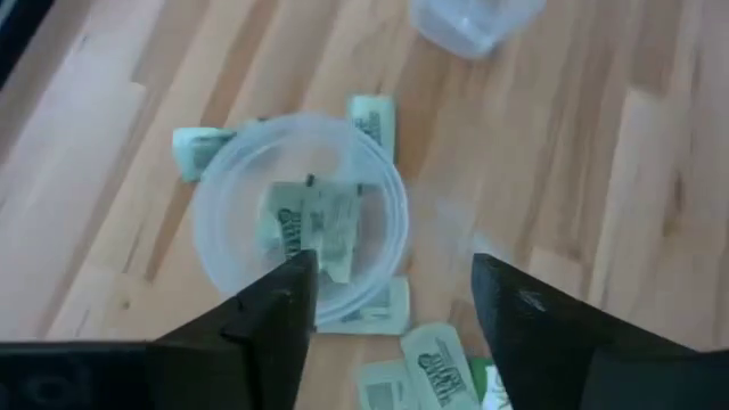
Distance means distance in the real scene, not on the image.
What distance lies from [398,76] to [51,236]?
0.249 metres

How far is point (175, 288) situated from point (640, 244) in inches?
12.46

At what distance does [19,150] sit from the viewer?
9.17 inches

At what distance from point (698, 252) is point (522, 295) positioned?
0.919 ft

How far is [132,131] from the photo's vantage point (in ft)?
0.797

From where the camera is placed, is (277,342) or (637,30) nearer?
(277,342)

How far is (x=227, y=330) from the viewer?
0.061 metres

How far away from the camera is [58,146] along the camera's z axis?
23.6 centimetres

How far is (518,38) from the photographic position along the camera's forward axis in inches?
11.30

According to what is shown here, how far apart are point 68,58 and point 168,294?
17.6cm

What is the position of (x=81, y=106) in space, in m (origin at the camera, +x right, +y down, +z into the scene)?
(-0.190, -0.068, 0.243)

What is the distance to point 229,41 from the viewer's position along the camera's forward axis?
0.263 m

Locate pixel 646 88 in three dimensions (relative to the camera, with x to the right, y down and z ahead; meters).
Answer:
(0.222, -0.096, 0.290)

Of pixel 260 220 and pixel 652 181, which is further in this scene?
pixel 652 181

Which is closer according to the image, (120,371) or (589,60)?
(120,371)

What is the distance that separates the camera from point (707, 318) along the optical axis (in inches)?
10.04

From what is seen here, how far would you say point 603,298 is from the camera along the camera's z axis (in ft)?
0.821

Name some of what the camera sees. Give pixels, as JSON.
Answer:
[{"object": "clear shallow bowl", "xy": [216, 246]}]
